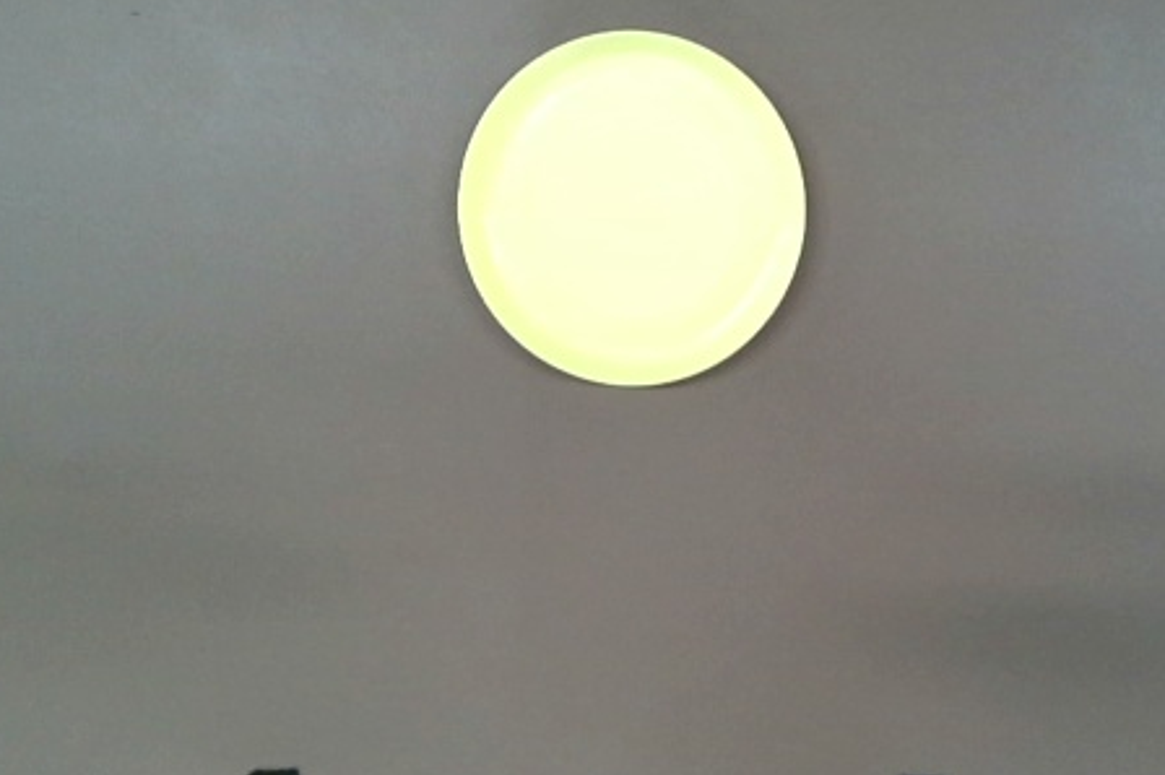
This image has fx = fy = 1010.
The yellow plate — how wide is it in reality? Use centimeters. Answer: About 18.6 cm.
I'd like the distance from the camera to the yellow plate. Use centimeters. Answer: I'd say 54.6 cm.
